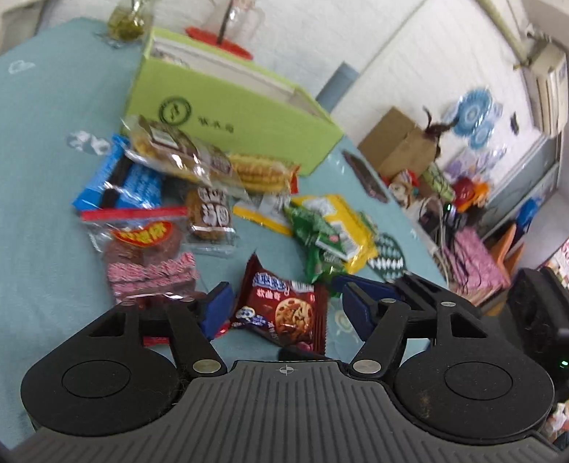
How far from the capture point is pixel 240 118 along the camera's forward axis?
0.289 metres

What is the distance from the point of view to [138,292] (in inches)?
5.41

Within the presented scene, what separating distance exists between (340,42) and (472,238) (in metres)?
1.715

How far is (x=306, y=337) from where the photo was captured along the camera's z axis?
195mm

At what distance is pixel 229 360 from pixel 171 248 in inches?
3.33

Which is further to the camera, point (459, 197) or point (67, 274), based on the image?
point (459, 197)

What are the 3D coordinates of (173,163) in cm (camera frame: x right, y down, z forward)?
(-8.1, -4.9, 18.1)

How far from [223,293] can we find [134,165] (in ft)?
0.477

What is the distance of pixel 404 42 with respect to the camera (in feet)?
2.345

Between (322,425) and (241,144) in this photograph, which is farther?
(241,144)

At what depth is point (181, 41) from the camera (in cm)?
30.3

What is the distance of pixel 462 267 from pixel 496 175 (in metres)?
1.225

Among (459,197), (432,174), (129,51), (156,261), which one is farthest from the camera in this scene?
(459,197)

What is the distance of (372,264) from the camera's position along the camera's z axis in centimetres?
36.9

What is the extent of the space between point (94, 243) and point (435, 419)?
20.4cm

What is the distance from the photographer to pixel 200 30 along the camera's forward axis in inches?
20.41

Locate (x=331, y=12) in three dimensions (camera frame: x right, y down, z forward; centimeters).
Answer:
(13.4, -64.2, 60.0)

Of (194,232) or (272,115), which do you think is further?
(272,115)

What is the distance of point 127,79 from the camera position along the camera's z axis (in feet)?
1.045

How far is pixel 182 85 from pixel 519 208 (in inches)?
135.46

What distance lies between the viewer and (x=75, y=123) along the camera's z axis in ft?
0.687

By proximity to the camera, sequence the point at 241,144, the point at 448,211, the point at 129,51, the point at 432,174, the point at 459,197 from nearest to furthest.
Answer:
the point at 241,144
the point at 129,51
the point at 448,211
the point at 432,174
the point at 459,197

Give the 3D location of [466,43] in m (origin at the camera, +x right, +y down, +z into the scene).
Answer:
(0.756, -0.773, 0.732)
